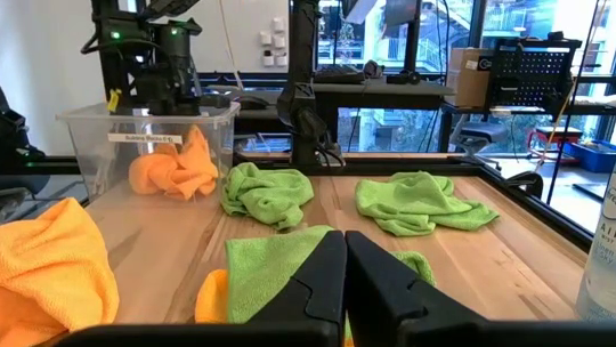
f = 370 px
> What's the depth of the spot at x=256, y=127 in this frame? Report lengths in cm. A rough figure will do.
116 centimetres.
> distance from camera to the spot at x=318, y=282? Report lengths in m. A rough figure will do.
Its depth is about 0.07 metres.
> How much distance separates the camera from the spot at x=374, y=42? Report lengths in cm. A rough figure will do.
Somewhere near 311 centimetres.
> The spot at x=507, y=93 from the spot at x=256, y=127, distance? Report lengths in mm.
My estimate is 1850 millimetres.
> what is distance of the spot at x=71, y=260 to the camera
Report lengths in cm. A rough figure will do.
Maybe 33 centimetres.
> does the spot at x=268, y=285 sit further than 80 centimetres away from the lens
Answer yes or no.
No
